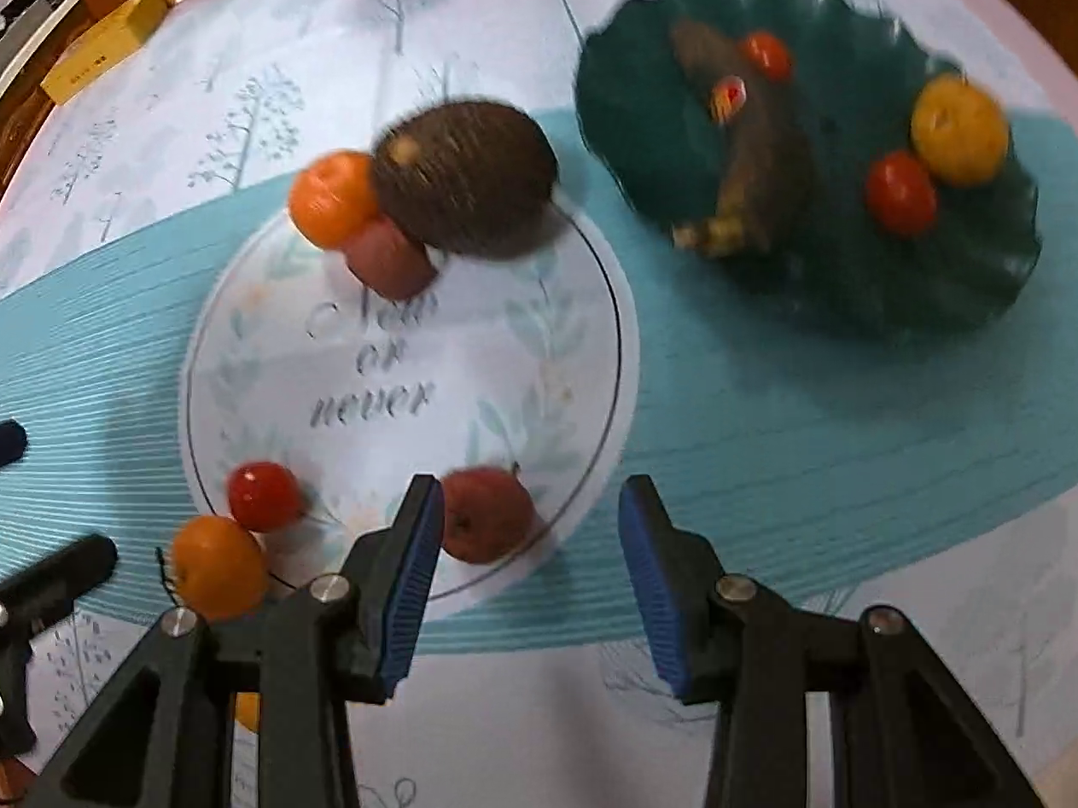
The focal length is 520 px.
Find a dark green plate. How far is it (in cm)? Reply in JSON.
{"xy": [828, 294], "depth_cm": 16.3}
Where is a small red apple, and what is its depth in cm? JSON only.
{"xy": [485, 514], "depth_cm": 14.3}
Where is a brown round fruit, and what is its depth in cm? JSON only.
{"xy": [463, 175], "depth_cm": 15.4}
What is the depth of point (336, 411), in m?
0.19
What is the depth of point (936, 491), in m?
0.14
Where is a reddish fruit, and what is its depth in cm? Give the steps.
Position in the image: (387, 260)
Endpoints: (360, 233), (420, 293)
Apparent span = √((420 - 360)² + (293 - 233)²) = 85 px
Actual span ≈ 3.2 cm
Distance from the camera = focal length × actual span / apparent span = 520 × 3.2 / 85 = 19.6 cm
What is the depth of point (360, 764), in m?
0.13
